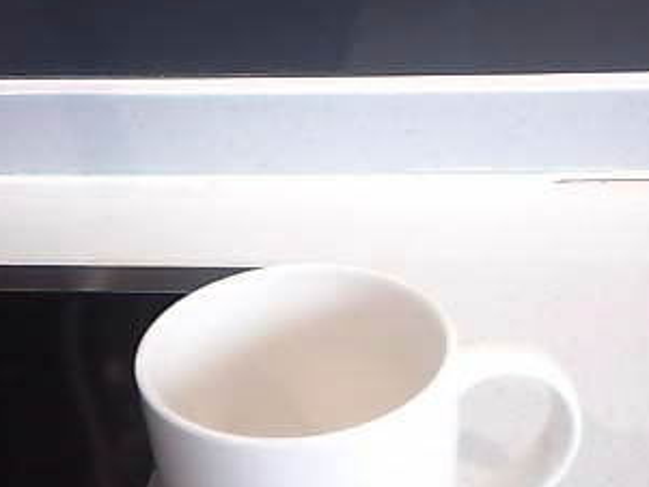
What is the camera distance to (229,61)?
0.560m

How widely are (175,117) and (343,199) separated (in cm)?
10.3

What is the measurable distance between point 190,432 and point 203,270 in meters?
0.248

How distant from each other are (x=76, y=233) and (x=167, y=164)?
2.84 inches

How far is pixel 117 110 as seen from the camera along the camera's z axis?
0.556 metres

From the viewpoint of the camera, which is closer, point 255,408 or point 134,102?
point 255,408

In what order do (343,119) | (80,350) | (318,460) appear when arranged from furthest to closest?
(343,119) > (80,350) > (318,460)

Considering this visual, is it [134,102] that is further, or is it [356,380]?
[134,102]

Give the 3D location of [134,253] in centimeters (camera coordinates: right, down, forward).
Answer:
(-9.5, 0.5, 50.0)

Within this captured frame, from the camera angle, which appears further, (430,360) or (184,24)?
(184,24)

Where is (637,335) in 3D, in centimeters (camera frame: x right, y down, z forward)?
(13.3, 3.9, 40.8)

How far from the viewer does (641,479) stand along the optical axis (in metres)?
0.330

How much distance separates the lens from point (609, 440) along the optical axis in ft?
1.145

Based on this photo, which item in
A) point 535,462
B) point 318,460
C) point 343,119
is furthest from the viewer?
point 343,119

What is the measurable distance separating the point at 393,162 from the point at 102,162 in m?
0.165

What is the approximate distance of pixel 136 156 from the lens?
0.567m

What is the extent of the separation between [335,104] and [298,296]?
262mm

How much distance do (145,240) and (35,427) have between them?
0.381 ft

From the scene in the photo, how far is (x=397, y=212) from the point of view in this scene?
1.713 feet

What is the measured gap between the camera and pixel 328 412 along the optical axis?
0.313 metres

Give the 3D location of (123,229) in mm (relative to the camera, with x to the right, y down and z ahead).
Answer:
(-105, -7, 523)

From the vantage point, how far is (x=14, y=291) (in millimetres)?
467

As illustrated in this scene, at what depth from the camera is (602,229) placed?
491 mm
